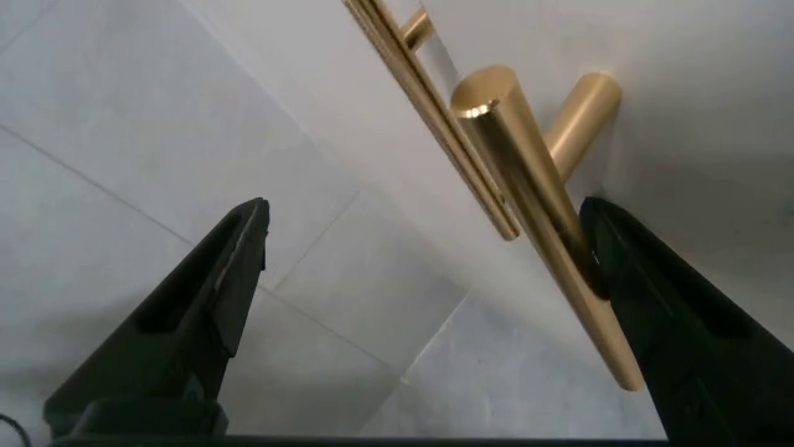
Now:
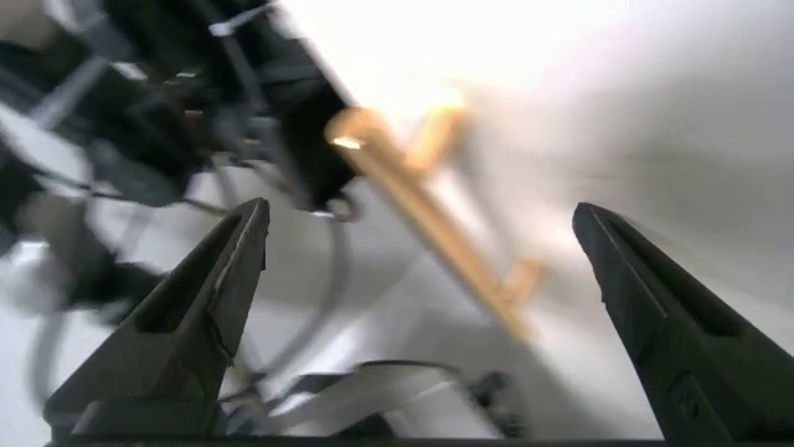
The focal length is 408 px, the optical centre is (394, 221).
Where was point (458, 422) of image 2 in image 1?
out of view
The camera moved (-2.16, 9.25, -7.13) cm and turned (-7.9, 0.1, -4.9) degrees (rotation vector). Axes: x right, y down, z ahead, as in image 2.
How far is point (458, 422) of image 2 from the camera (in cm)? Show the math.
Same point in image 1: out of view, so can't triangulate
Depth ≈ 51.4 cm
